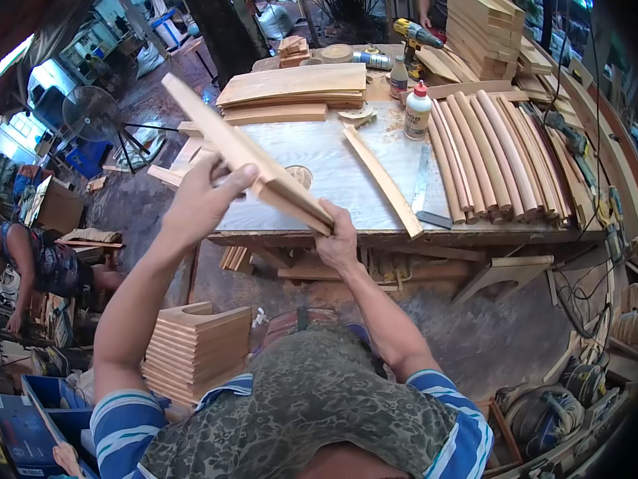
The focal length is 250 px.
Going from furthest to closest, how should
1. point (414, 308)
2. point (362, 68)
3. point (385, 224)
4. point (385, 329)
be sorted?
point (414, 308), point (362, 68), point (385, 224), point (385, 329)

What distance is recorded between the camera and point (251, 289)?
1556 millimetres

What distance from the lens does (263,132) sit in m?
0.784

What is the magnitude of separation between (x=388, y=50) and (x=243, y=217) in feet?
3.270

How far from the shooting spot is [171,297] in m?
1.738

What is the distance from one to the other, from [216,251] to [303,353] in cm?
146.7

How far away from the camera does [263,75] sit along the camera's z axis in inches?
29.53

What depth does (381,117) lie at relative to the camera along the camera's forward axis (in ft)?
2.376

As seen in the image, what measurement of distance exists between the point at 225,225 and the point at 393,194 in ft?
1.557

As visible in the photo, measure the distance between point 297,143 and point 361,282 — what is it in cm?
49.8

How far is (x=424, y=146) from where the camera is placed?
26.06 inches

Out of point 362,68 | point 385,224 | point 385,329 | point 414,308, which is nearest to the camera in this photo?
point 385,329

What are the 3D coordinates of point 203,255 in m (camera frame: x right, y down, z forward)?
(-0.834, 0.122, 1.643)

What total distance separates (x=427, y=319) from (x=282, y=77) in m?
1.395

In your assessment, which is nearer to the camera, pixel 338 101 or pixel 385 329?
pixel 385 329

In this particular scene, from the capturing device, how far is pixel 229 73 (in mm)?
2149

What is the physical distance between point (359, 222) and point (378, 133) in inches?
12.41

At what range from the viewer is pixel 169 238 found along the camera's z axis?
0.224 m

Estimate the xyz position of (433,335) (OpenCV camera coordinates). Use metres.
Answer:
(0.677, 0.558, 1.247)

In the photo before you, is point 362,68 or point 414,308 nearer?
point 362,68

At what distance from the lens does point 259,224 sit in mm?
670

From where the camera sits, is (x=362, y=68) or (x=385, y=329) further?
(x=362, y=68)

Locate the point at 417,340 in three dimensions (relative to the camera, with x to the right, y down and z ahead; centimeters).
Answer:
(18.0, 17.9, 38.8)
